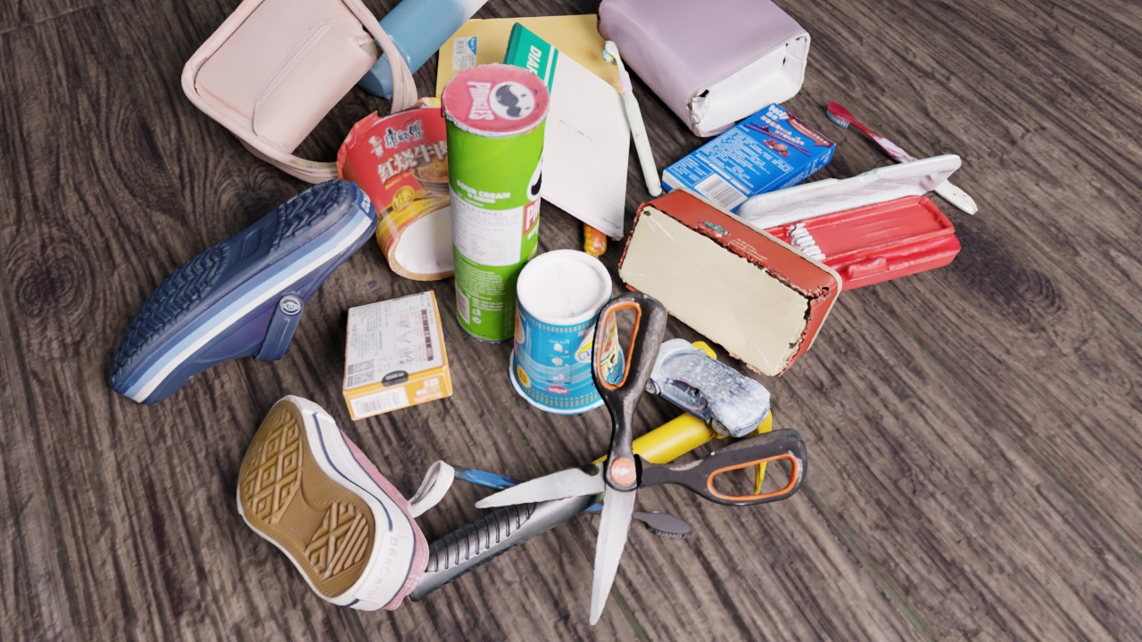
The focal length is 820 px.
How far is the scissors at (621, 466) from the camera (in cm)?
55.6
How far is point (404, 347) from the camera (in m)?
0.632
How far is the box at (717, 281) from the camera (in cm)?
66.9
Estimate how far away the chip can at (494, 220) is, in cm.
62.5
